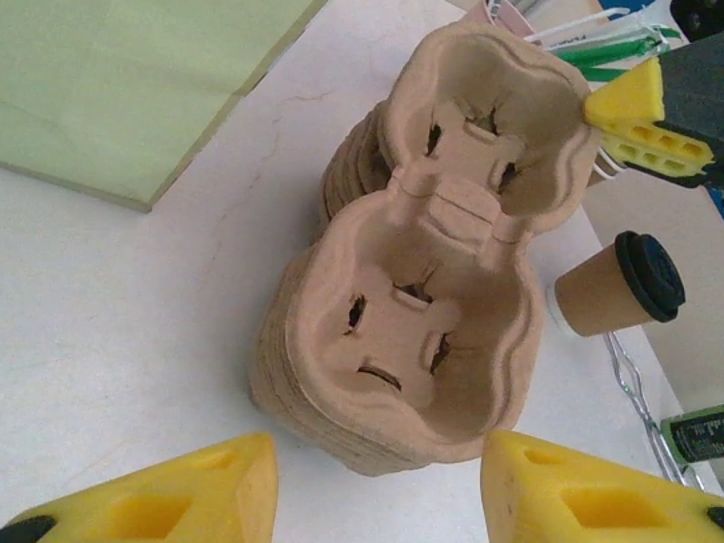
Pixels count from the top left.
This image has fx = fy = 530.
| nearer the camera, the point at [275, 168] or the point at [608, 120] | point at [608, 120] |
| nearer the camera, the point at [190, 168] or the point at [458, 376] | point at [458, 376] |
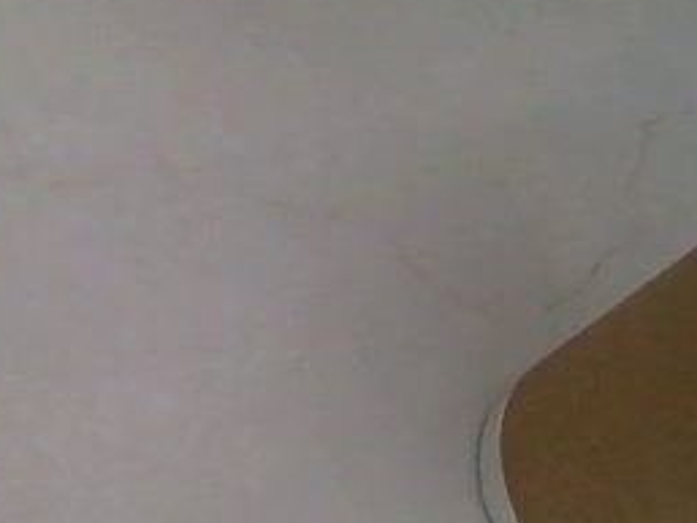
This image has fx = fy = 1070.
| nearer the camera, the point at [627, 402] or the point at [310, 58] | point at [627, 402] |
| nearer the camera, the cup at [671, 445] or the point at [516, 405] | cup at [671, 445] |
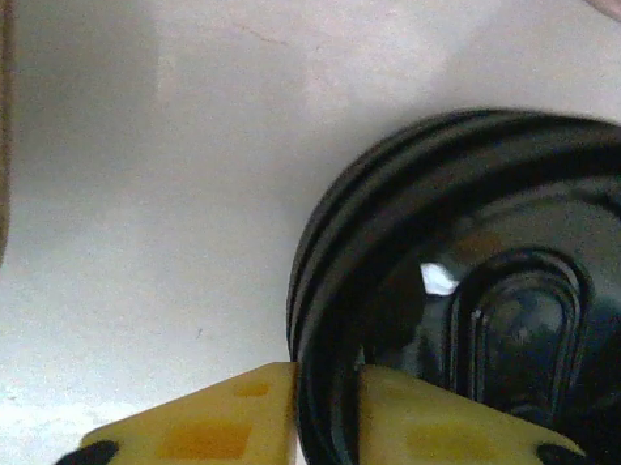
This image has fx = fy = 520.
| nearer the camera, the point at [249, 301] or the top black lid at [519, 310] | top black lid at [519, 310] |
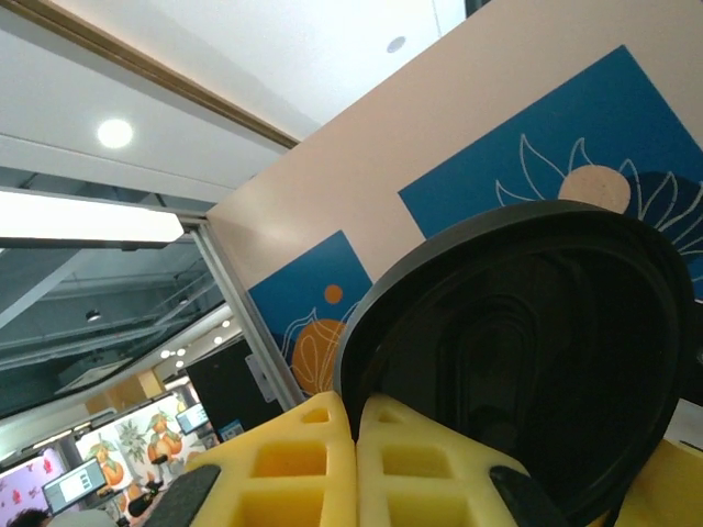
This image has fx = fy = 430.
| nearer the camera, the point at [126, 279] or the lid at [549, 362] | lid at [549, 362] |
